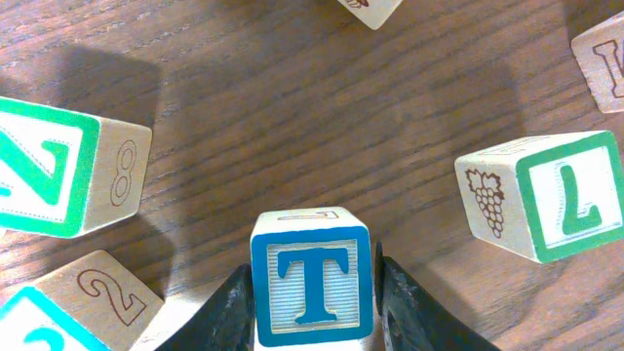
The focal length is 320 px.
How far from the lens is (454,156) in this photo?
4.40 inches

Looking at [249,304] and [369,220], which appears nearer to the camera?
[249,304]

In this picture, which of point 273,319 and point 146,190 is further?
point 146,190

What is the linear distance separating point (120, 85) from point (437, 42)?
0.352ft

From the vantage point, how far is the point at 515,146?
10.0cm

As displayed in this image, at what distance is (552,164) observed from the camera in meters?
0.082

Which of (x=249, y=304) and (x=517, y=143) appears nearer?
(x=249, y=304)

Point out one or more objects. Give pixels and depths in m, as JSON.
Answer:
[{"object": "tabletop", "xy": [292, 107], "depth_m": 0.106}]

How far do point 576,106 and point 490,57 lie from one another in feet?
0.124

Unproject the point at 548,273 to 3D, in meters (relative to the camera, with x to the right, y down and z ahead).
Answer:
(0.089, 0.037, 0.117)

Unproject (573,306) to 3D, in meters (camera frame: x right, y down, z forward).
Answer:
(0.100, 0.050, 0.118)

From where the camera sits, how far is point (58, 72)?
100 millimetres

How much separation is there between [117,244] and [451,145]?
119 mm

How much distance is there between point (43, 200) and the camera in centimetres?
7.3

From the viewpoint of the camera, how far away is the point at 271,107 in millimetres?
106

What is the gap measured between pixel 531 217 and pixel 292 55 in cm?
8.6

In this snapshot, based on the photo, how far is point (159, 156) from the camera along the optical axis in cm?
10.4

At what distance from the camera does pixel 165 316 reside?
10.6 cm
